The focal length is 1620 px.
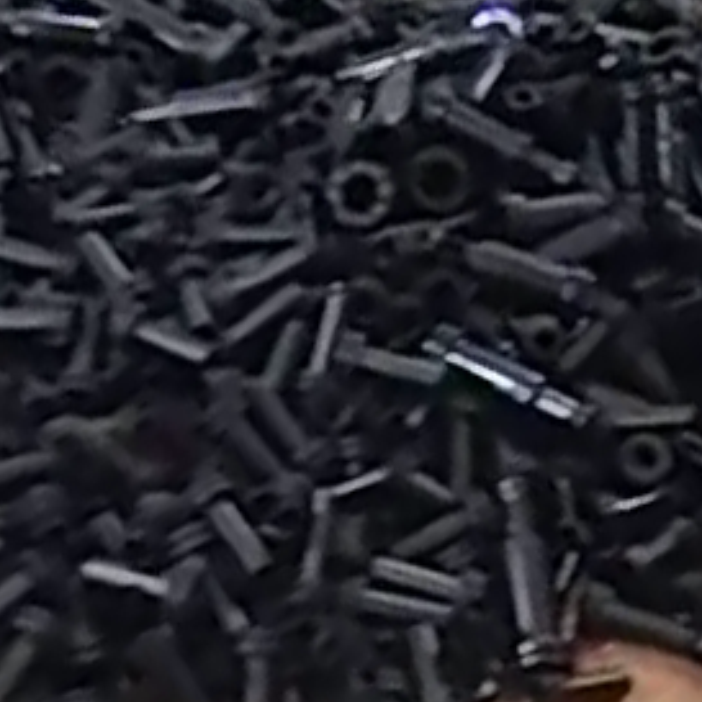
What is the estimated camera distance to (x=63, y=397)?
545mm

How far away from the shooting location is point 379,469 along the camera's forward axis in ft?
1.795

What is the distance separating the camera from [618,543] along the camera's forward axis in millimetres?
574

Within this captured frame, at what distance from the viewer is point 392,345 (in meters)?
0.581

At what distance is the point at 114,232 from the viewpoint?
0.594m

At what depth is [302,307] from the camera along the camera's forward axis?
1.877 feet

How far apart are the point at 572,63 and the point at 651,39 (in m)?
0.082

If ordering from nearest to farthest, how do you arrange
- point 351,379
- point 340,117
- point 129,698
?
point 129,698 → point 351,379 → point 340,117

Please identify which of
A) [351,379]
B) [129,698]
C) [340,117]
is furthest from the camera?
[340,117]

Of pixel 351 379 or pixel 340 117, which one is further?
pixel 340 117

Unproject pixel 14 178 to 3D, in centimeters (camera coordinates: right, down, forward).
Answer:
(-13.2, -6.7, 63.0)

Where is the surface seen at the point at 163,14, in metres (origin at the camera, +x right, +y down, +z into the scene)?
(-0.089, -0.159, 0.764)

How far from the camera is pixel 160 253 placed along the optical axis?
0.584 metres

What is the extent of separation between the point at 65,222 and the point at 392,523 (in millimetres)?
167

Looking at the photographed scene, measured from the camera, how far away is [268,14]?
2.357 ft

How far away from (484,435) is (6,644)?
18.7cm

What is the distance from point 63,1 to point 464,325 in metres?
0.269

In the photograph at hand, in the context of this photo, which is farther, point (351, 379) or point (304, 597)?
point (351, 379)

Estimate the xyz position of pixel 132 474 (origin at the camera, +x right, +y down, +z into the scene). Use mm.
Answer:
(-71, 40, 523)

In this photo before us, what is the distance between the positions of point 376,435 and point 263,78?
19.5 centimetres

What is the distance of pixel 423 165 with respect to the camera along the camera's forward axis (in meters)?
0.631

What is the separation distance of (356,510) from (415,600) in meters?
0.039
